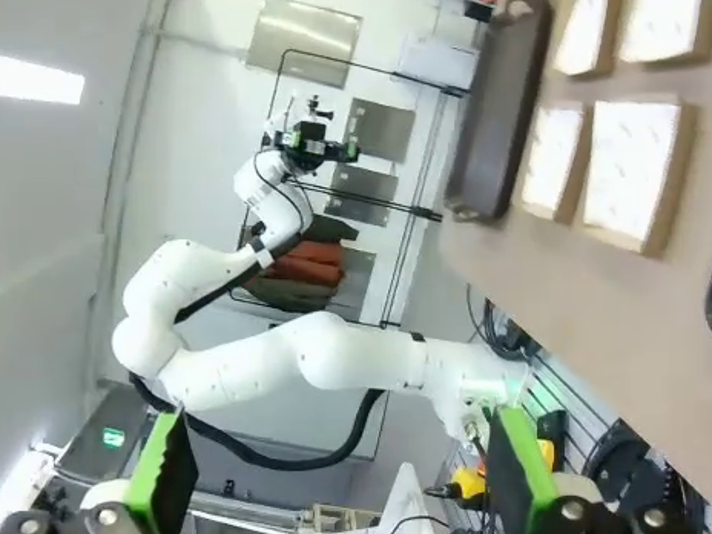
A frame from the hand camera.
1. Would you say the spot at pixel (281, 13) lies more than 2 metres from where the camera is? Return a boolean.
true
